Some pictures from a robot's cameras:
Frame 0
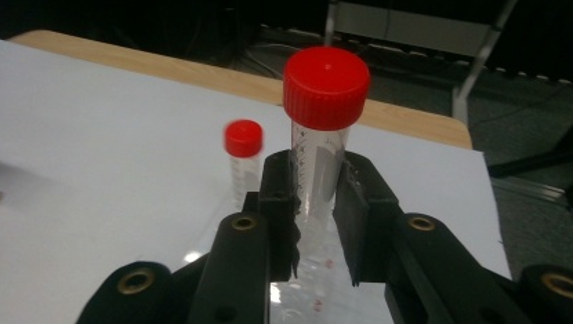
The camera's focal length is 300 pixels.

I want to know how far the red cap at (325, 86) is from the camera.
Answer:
5.6cm
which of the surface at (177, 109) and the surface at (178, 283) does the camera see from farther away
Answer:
The surface at (177, 109)
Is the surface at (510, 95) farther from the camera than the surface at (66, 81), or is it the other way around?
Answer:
The surface at (510, 95)
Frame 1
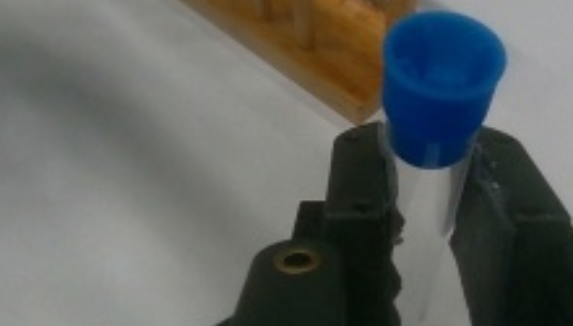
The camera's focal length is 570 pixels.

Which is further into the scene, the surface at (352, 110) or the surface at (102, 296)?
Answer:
The surface at (352, 110)
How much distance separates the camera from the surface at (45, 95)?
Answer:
28.3cm
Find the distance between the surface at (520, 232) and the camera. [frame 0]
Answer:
100.8cm
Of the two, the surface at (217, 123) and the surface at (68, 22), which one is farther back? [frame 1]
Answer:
The surface at (68, 22)
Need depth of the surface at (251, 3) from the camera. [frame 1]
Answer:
29.1cm
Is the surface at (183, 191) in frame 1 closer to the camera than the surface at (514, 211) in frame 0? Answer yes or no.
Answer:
Yes
